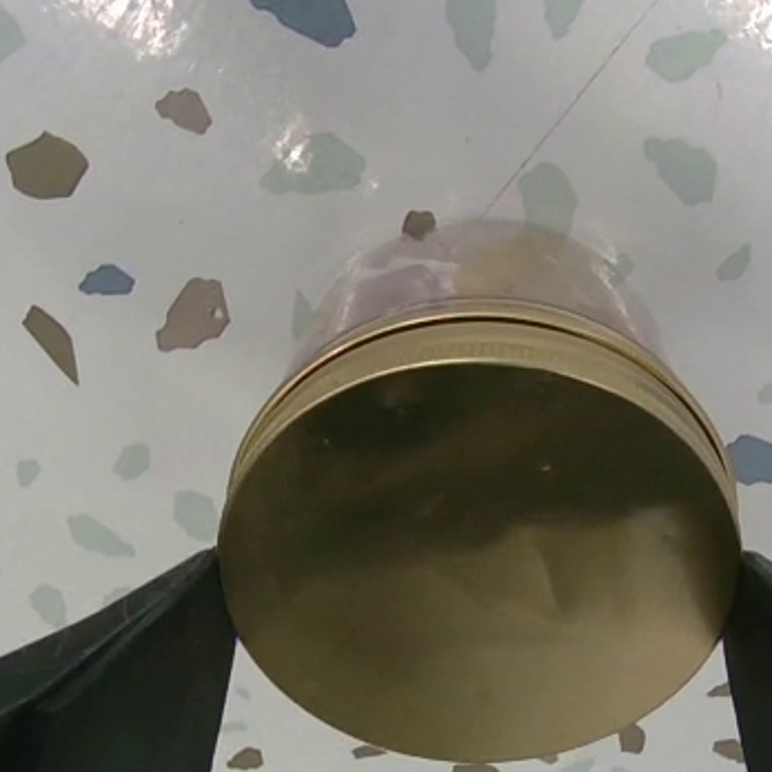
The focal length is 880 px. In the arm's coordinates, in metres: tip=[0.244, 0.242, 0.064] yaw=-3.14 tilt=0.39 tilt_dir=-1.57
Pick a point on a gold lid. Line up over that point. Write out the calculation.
Gold lid: pixel (482, 544)
Spot straight below the gripper: (479, 573)
Error right in the image ≈ 0.000 m
Error up in the image ≈ 0.016 m
Image right, in the arm's axes = (cos(yaw), sin(yaw)) = (cos(-3.14), sin(-3.14)) = (-1.000, -0.002)
Image up, in the arm's axes = (-sin(yaw), cos(yaw)) = (0.002, -1.000)
Move = error right * image right + error up * image up = 0.000 * (-1.000, -0.002) + 0.016 * (0.002, -1.000) = (0.000, -0.016) m
New position = tip + move = (0.244, 0.242) + (0.000, -0.016) = (0.244, 0.226) m
Distance to move = sqrt(0.000^2 + (-0.016)^2) = 0.016 m
Lined up to begin with (within 0.02 m)? 0.016 < 0.02, so yes
